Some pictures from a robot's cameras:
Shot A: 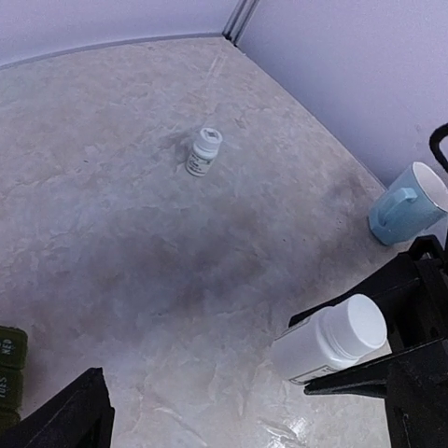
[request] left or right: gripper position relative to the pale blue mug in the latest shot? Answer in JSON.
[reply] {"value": "left"}
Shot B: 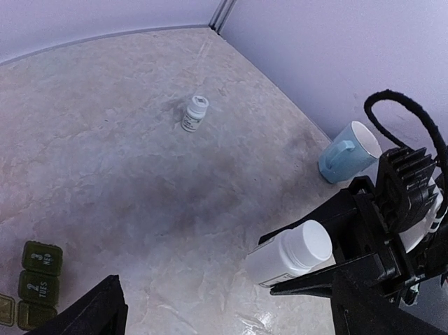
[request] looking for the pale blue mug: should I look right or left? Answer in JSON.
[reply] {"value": "right"}
